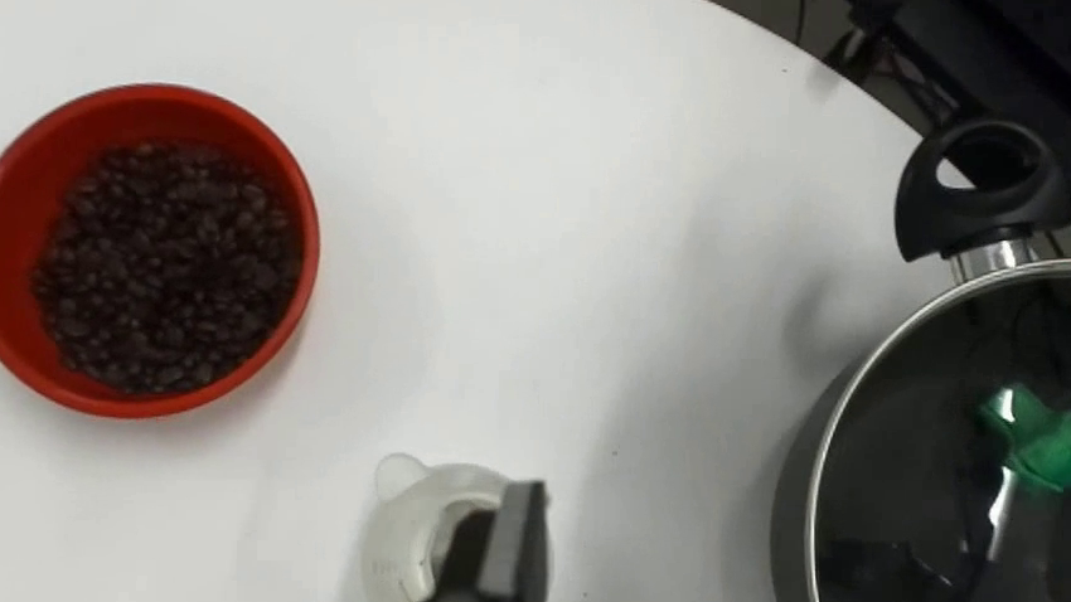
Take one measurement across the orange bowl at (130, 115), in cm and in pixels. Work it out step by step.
True size ~ 16.1 cm
Edge pixels: (141, 85), (141, 417)
Size in the image = 417 - 85 = 332 px
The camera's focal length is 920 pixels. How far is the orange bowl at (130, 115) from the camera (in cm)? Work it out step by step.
Depth = focal length * true size / size in the image = 920 * 16.1 / 332 = 44.6 cm
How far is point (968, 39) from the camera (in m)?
0.514
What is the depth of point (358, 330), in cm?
48.7
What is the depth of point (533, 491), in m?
0.152
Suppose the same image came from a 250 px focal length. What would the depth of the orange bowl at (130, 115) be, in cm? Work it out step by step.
Depth = focal length * true size / size in the image = 250 * 16.1 / 332 = 12.1 cm
